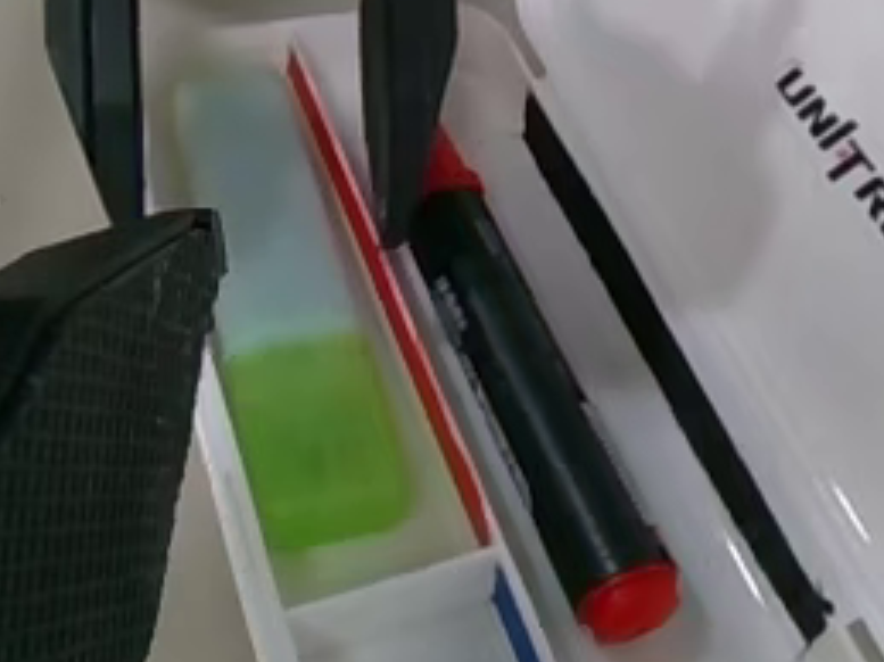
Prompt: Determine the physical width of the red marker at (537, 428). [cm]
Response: 1.7 centimetres

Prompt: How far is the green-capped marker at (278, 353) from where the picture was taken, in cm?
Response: 24.6 centimetres

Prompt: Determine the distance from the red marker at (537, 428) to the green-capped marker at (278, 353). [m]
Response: 0.049 metres

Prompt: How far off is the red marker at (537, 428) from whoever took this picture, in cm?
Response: 24.2 centimetres

